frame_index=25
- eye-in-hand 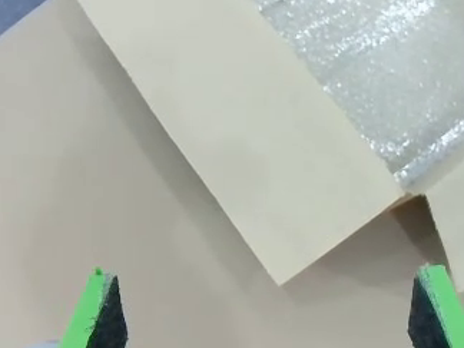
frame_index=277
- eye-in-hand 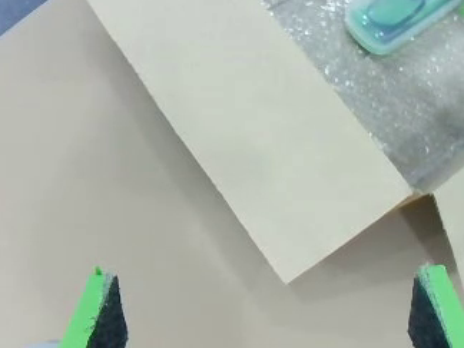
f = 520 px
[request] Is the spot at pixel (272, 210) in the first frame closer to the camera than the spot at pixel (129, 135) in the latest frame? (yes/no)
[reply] yes
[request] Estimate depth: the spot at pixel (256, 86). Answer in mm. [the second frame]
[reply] about 398 mm
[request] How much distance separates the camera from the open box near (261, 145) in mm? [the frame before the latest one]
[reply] about 403 mm
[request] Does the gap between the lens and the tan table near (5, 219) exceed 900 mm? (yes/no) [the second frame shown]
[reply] no
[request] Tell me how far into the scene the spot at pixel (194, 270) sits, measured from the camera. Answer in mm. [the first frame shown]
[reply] about 448 mm
